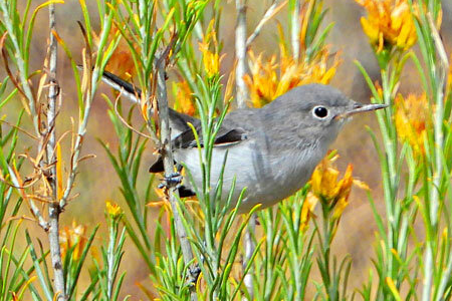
Q1. Determine the length of the yellow flower at pixel column 285, row 74. I need it in inches.
A1. 0.9 inches

Q2. Need the closer of the yellow flower at pixel column 285, row 74 and the blue-gray gnatcatcher at pixel column 261, row 142 to the camera.
A2. The yellow flower

Q3. Measure the straight-line distance from the blue-gray gnatcatcher at pixel column 261, row 142 to the yellow flower at pixel column 285, row 74. I need it in inches.
A3. 2.9 inches

